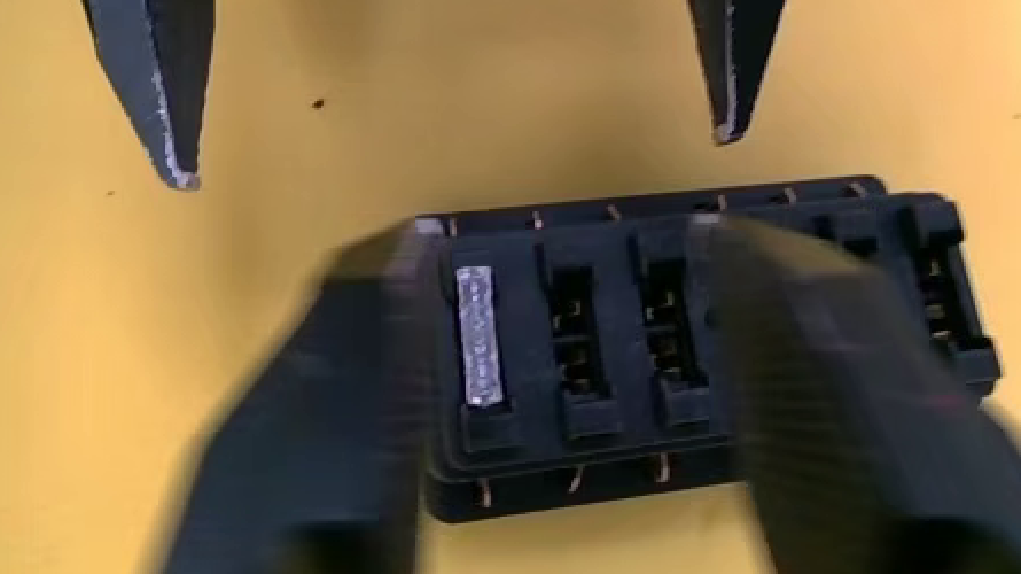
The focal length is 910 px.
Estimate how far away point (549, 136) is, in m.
0.172
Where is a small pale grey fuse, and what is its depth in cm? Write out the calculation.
Position in the image: (476, 278)
Opposite edges: (474, 266), (485, 408)
Size in the image = sqrt((485 - 474)^2 + (408 - 266)^2) = 142 px
True size ≈ 2.0 cm
Distance from the camera = focal length * true size / size in the image = 910 * 2.0 / 142 = 12.8 cm
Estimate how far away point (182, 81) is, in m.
0.122
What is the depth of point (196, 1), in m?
0.128
